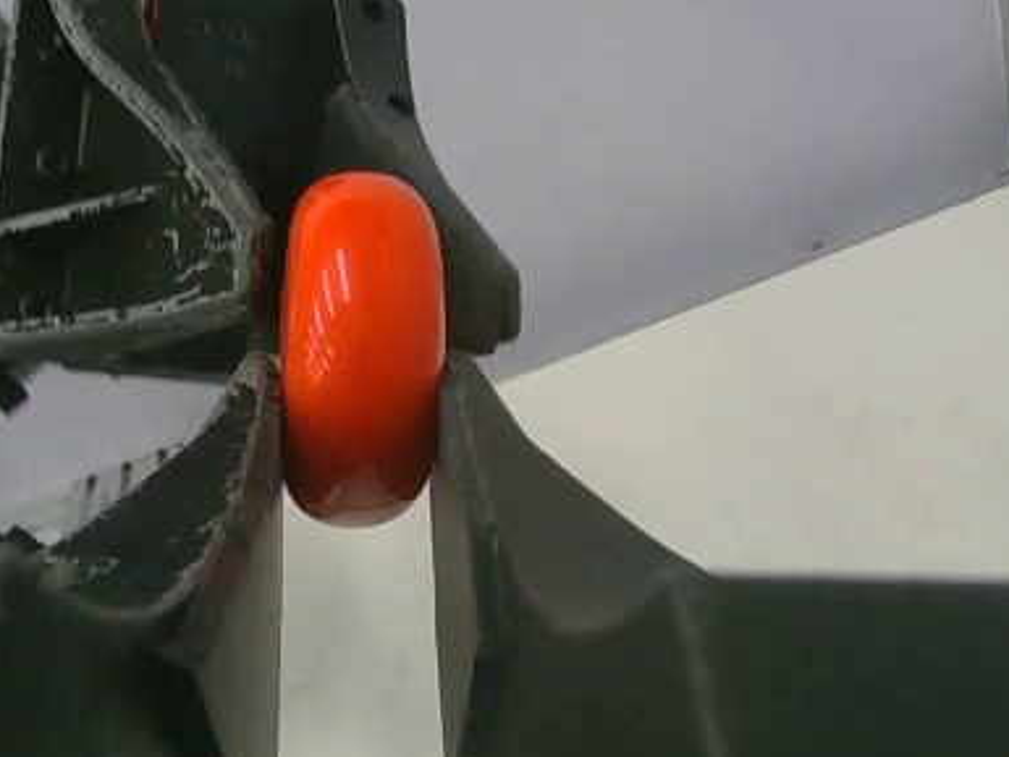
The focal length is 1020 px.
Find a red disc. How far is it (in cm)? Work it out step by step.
Location: (362, 307)
Edges: (362, 174), (362, 525)
Span in pixels = 525 - 174 = 351 px
Physical span ≈ 4.5 cm
Distance from the camera = focal length * physical span / span in pixels = 1020 * 4.5 / 351 = 13.1 cm
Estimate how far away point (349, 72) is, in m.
0.231
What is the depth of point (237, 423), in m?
0.115
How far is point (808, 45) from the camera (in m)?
0.746
